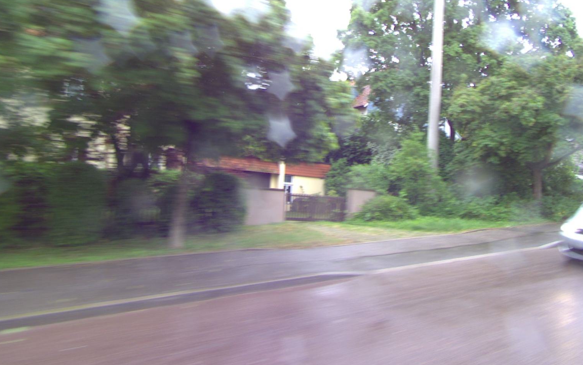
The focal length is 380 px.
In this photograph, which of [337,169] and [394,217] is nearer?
[394,217]

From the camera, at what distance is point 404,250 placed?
7572mm

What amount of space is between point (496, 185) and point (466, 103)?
17.7 feet

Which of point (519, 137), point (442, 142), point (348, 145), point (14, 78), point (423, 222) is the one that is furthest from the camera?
point (348, 145)

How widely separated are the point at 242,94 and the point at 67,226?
4.57 meters

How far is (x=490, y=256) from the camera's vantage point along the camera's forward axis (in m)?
7.22

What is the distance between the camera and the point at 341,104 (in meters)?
7.51

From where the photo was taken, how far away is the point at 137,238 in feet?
28.2

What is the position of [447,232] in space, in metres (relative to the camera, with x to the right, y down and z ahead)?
(4.05, 1.25, 9.85)

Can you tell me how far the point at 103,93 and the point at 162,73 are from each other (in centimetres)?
194

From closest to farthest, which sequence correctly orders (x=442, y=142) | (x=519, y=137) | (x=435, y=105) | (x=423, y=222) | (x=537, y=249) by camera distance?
(x=537, y=249)
(x=423, y=222)
(x=519, y=137)
(x=435, y=105)
(x=442, y=142)

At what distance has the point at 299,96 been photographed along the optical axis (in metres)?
7.56

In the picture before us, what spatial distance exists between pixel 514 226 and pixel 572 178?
1117 centimetres

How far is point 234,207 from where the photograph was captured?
32.3 ft

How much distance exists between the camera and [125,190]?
8627 millimetres

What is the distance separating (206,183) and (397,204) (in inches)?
276

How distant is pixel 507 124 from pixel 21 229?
1494 cm

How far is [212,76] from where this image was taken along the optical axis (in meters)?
6.46

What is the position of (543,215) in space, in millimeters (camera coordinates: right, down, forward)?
(8853, 1099, 13272)

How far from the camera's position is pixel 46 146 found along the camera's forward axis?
398 inches

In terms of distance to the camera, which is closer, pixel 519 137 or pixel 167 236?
pixel 167 236

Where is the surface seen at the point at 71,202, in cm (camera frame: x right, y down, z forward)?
(-457, 41, 791)

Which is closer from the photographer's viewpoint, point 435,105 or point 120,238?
point 120,238
